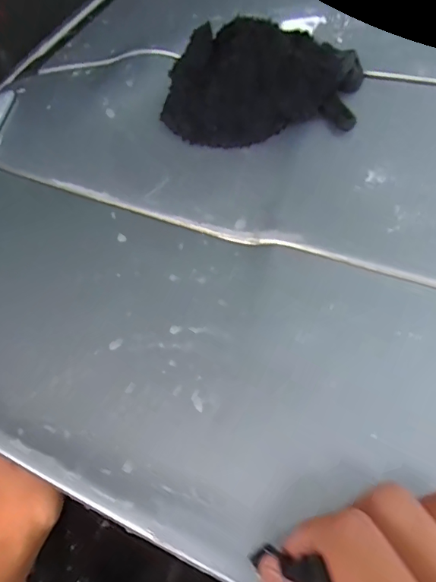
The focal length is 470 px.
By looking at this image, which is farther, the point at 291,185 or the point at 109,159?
the point at 109,159

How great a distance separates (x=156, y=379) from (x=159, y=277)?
0.232 feet

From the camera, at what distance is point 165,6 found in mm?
500

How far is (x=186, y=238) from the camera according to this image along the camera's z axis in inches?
12.68

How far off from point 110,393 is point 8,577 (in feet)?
0.673

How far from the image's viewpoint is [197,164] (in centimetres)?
35.5

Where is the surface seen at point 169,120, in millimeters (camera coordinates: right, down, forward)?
(-38, -134, 367)

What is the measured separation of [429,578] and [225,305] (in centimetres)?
17.1

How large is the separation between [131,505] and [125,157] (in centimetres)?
26.7

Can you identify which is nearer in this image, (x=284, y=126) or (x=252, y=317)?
(x=252, y=317)

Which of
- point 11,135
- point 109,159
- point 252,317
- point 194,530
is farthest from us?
point 11,135

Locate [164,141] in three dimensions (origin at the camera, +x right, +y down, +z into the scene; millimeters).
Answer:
(-43, -119, 371)

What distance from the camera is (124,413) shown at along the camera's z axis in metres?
0.258

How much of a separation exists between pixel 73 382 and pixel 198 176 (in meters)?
0.173

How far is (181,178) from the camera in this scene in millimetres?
353

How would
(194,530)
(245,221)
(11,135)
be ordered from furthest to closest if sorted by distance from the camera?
(11,135), (245,221), (194,530)

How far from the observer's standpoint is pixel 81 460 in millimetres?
247

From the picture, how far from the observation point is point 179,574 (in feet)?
1.174

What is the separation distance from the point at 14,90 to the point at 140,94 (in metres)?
0.172

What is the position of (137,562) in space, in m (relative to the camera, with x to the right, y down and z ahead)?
(-0.065, 0.218, 0.375)

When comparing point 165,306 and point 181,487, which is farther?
point 165,306

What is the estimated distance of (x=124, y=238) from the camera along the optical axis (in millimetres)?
329

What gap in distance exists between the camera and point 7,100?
0.473 meters
